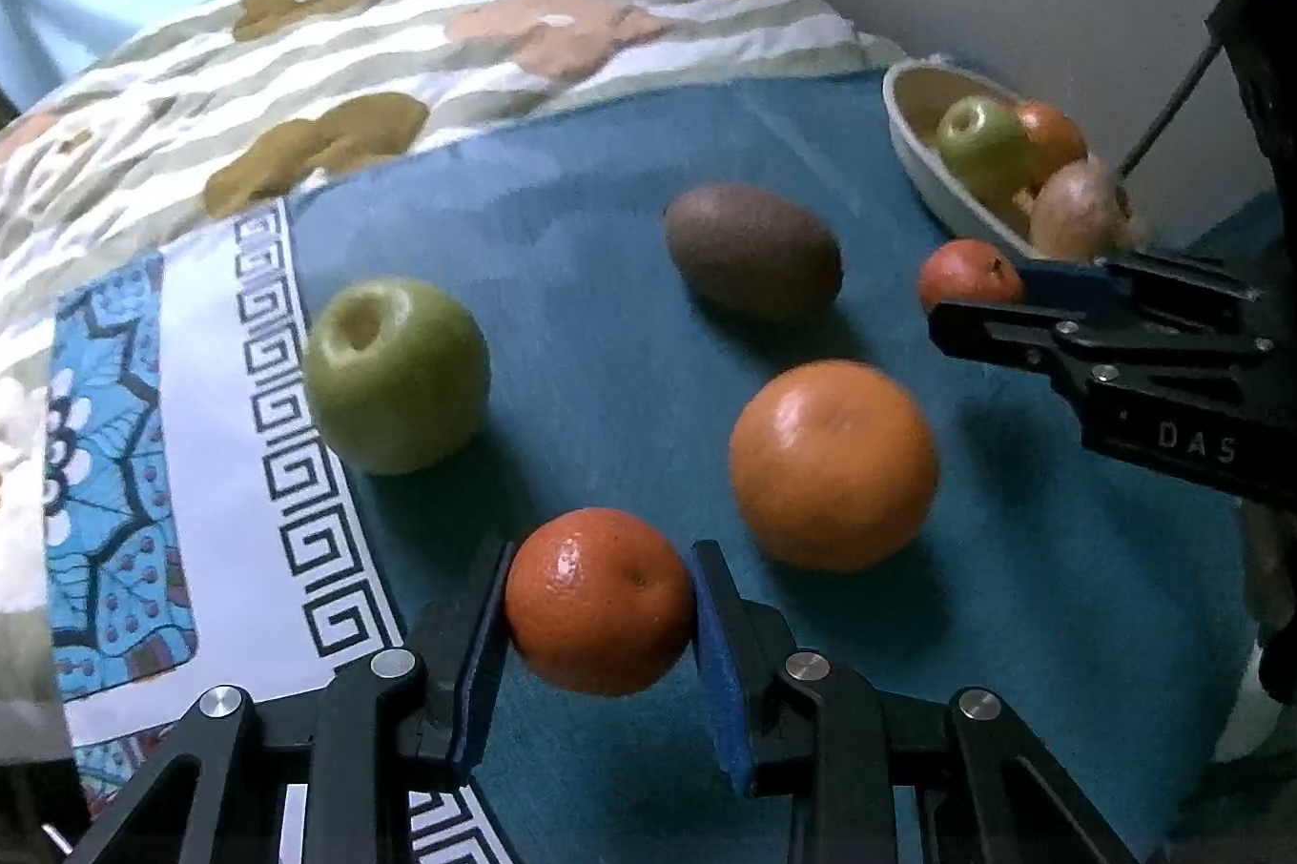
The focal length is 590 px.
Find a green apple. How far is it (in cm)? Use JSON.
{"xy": [396, 361], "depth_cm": 13.3}
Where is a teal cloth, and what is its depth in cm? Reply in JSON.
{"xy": [1069, 581], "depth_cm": 15.7}
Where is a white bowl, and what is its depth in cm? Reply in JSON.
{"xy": [920, 91], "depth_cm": 27.6}
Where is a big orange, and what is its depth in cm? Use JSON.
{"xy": [831, 452], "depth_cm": 13.1}
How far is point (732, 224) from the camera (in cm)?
18.1
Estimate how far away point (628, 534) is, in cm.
10.2
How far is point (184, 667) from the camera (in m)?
0.127
